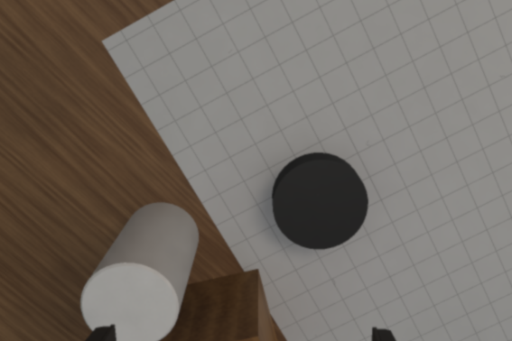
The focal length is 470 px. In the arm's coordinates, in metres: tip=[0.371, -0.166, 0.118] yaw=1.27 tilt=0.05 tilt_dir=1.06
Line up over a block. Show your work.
Block: pixel (217, 330)
Where the gripper would land: (249, 218)
Offset right in the picture: about -0.010 m
Offset up in the picture: about -0.027 m
Picture right, in the arm's axes = (cos(yaw), sin(yaw)) = (cos(1.27), sin(1.27)) = (0.296, 0.955)
Picture up, in the arm's axes = (-sin(yaw), cos(yaw)) = (-0.955, 0.296)
Move = offset right * picture right + offset up * picture up = -0.010 * (0.296, 0.955) + (-0.027) * (-0.955, 0.296) = (0.023, -0.018) m
Target = tip + move = (0.371, -0.166) + (0.023, -0.018) = (0.394, -0.184) m
Length of the move = sqrt(0.023^2 + (-0.018)^2) = 0.029 m
Lined up to begin with (within 0.02 m)? 0.029 >= 0.02, so no
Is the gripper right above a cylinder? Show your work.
Cylinder: pixel (143, 276)
Where the gripper would land: (249, 218)
Offset right in the picture: about -0.031 m
Offset up in the picture: about 0.003 m
Picture right, in the arm's axes = (cos(yaw), sin(yaw)) = (cos(1.27), sin(1.27)) = (0.296, 0.955)
Picture up, in the arm's axes = (-sin(yaw), cos(yaw)) = (-0.955, 0.296)
Move = offset right * picture right + offset up * picture up = -0.031 * (0.296, 0.955) + 0.003 * (-0.955, 0.296) = (-0.012, -0.029) m
Target = tip + move = (0.371, -0.166) + (-0.012, -0.029) = (0.359, -0.195) m
Length of the move = sqrt((-0.012)^2 + (-0.029)^2) = 0.031 m
Lined up (within 0.02 m)? 0.031 >= 0.02, so no
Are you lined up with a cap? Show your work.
Cap: pixel (319, 201)
Where the gripper would land: (249, 218)
Offset right in the picture: about 0.028 m
Offset up in the picture: about 0.012 m
Picture right, in the arm's axes = (cos(yaw), sin(yaw)) = (cos(1.27), sin(1.27)) = (0.296, 0.955)
Picture up, in the arm's axes = (-sin(yaw), cos(yaw)) = (-0.955, 0.296)
Move = offset right * picture right + offset up * picture up = 0.028 * (0.296, 0.955) + 0.012 * (-0.955, 0.296) = (-0.003, 0.030) m
Target = tip + move = (0.371, -0.166) + (-0.003, 0.030) = (0.368, -0.136) m
Length of the move = sqrt((-0.003)^2 + 0.030^2) = 0.030 m
Lined up (within 0.02 m)? 0.030 >= 0.02, so no
